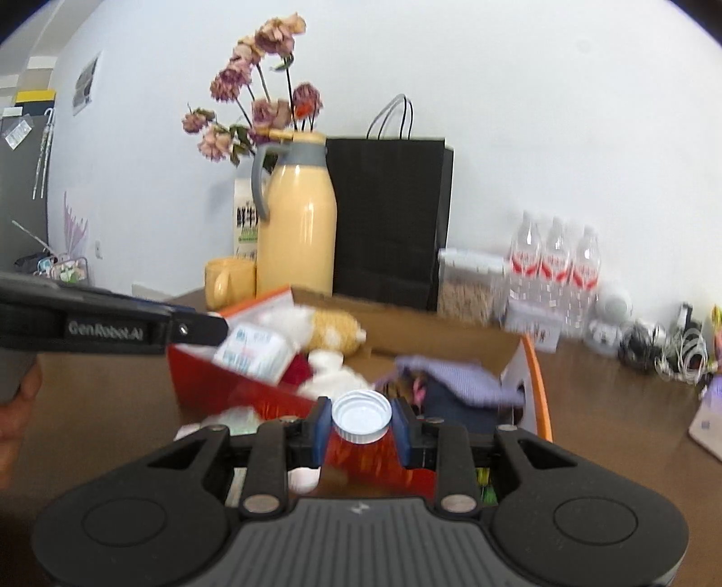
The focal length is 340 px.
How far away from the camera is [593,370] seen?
454 millimetres

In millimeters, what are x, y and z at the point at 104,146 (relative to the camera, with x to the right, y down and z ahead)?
(-1236, -860, 1081)

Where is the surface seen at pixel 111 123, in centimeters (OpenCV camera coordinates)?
(-117.3, -94.6, 102.2)

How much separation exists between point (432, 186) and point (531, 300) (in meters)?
0.27

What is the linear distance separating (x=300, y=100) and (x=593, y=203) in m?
0.59

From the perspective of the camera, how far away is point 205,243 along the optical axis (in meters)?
0.94

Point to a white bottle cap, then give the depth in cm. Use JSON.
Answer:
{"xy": [362, 416], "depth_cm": 12.2}

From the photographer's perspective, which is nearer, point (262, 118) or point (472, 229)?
point (262, 118)

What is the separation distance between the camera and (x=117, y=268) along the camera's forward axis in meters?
1.23

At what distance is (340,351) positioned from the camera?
0.41m

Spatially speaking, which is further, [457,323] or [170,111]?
[170,111]

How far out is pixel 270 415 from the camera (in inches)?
9.61

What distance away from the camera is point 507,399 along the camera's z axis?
0.28 meters

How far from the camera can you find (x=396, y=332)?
433 millimetres

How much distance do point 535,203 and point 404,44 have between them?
456mm

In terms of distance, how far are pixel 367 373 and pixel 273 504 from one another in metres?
0.34

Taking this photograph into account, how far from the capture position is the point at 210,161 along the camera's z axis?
846 millimetres
